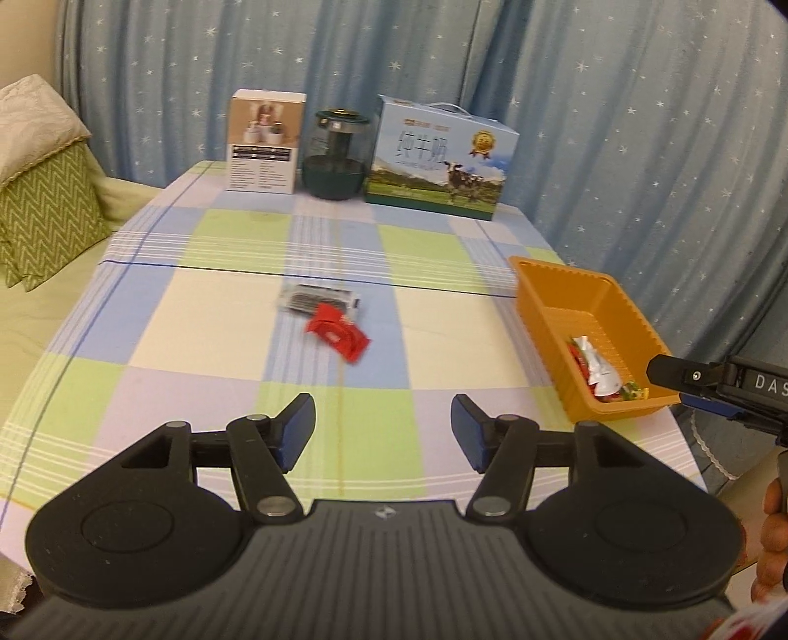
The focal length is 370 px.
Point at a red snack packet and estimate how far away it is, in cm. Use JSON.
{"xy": [338, 334], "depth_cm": 37.7}
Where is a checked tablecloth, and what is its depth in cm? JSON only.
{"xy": [197, 320], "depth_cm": 37.3}
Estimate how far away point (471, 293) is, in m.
0.522
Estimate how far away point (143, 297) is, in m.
0.377
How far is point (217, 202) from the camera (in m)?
0.584
